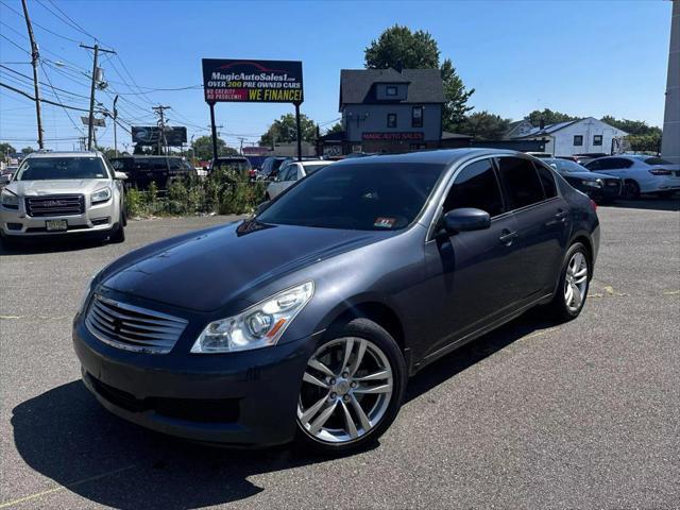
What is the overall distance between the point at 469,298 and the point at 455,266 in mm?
302

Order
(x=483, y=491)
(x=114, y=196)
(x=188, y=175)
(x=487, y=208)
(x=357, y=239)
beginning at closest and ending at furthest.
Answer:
(x=483, y=491)
(x=357, y=239)
(x=487, y=208)
(x=114, y=196)
(x=188, y=175)

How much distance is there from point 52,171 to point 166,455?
8.96 m

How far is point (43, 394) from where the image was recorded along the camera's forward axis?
3678 millimetres

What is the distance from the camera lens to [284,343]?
2.58 metres

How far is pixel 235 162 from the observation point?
26.1m

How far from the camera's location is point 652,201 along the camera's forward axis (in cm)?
1891

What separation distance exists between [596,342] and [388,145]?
1818 inches

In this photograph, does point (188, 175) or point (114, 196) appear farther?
point (188, 175)

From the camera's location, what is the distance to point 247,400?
99.3 inches

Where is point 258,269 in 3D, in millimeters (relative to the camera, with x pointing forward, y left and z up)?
(2938, 453, -80)

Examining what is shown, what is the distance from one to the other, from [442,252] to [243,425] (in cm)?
168

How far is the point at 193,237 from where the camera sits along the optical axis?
399 centimetres

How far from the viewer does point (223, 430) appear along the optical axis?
253 cm

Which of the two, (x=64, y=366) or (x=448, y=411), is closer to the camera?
(x=448, y=411)

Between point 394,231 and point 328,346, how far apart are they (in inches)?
38.4

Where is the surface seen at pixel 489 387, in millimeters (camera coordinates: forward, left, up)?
(3742, -1059, -938)

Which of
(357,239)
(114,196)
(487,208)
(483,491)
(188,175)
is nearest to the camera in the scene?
(483,491)

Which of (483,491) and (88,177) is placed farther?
(88,177)

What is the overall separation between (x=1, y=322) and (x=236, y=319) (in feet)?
13.1

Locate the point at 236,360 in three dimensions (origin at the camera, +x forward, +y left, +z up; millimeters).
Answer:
(2512, 493, -503)

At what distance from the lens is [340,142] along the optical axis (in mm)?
48688

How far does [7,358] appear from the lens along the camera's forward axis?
434 centimetres
